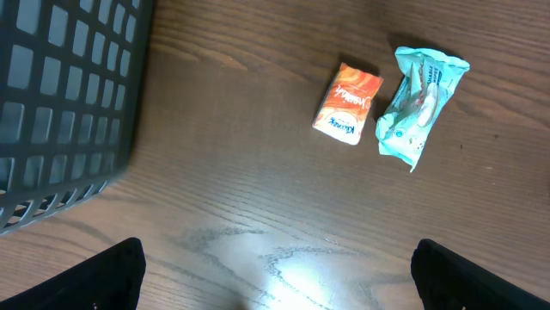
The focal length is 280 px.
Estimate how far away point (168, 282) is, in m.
0.34
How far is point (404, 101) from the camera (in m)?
0.29
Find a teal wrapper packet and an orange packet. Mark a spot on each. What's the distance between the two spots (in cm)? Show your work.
Teal wrapper packet: pixel (434, 70), depth ≈ 27.1 cm
Orange packet: pixel (340, 119), depth ≈ 28.6 cm
Offset in the image plane ≈ 10.0 cm
Depth offset = 28.6 − 27.1 = 1.5 cm
Total distance = √(offset in the image plane² + depth offset²) = √(10.0² + 1.5²) = 10.1 cm
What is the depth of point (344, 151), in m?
0.32
